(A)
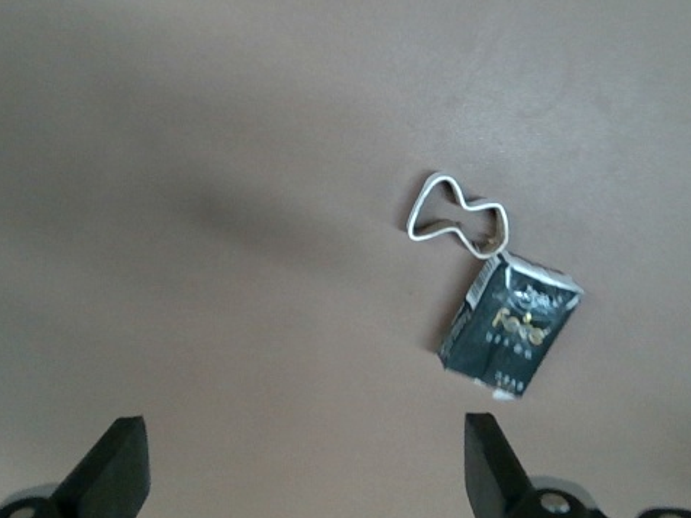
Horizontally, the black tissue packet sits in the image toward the right.
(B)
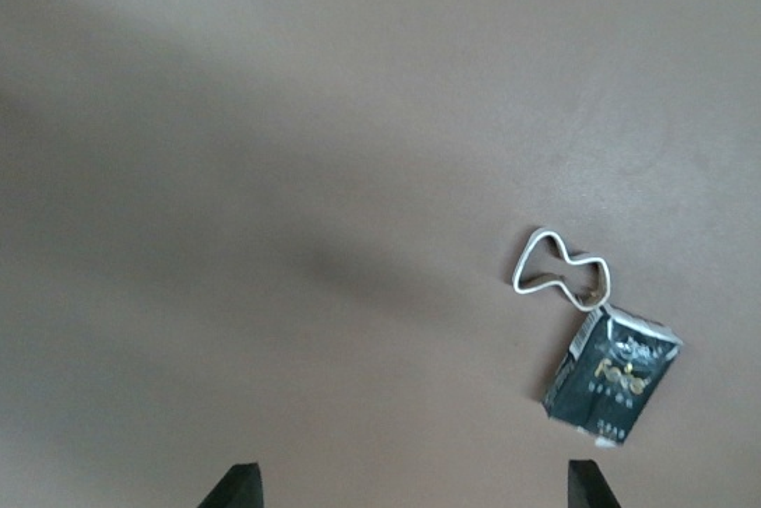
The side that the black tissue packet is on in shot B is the right.
